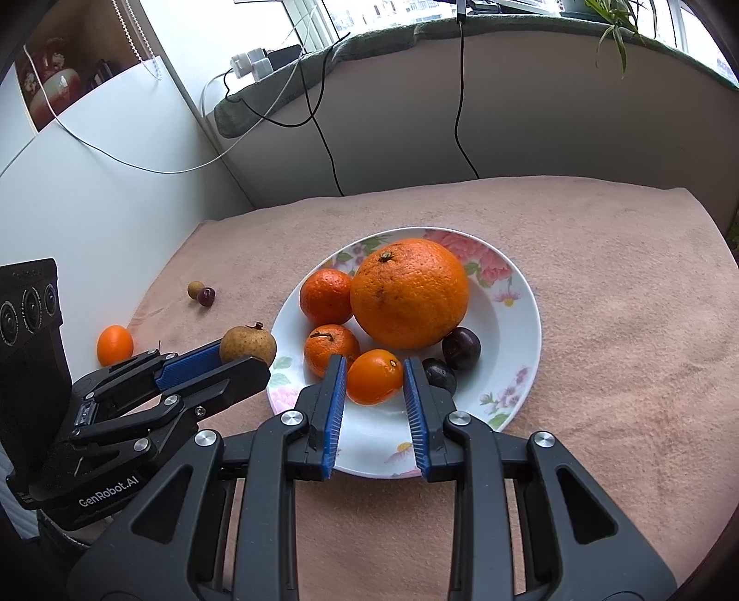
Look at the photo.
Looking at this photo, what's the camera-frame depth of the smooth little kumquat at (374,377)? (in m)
0.116 m
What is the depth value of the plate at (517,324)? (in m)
0.149 m
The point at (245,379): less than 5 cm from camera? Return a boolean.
false
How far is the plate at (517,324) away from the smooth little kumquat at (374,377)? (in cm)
9.1 cm
